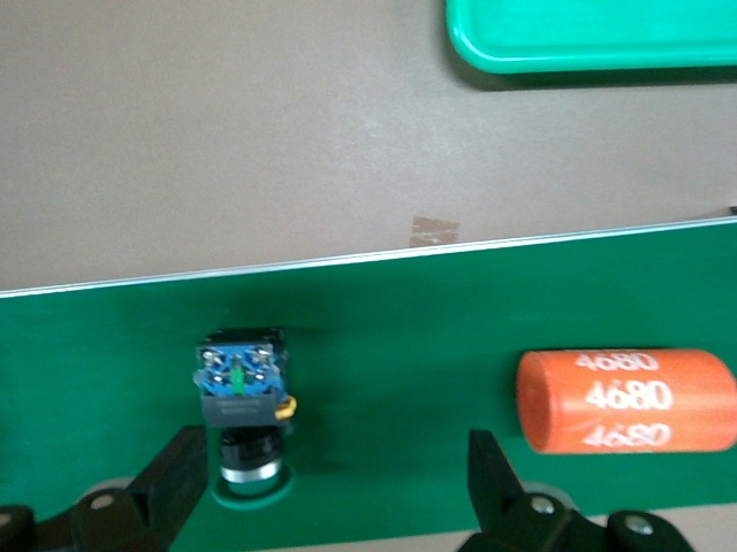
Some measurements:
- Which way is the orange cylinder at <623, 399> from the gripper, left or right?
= right
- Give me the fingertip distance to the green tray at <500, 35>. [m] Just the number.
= 0.243
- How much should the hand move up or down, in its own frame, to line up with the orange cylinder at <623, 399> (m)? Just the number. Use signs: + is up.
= +0.004
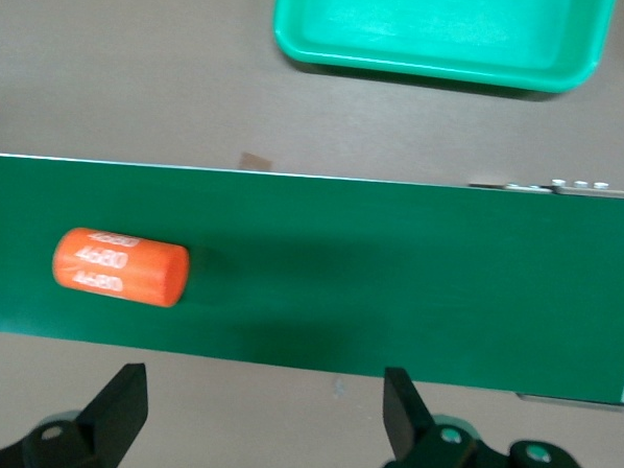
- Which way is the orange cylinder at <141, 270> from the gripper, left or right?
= left
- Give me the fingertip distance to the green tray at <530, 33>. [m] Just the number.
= 0.339
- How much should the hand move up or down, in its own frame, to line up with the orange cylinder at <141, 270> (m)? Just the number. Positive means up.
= +0.018
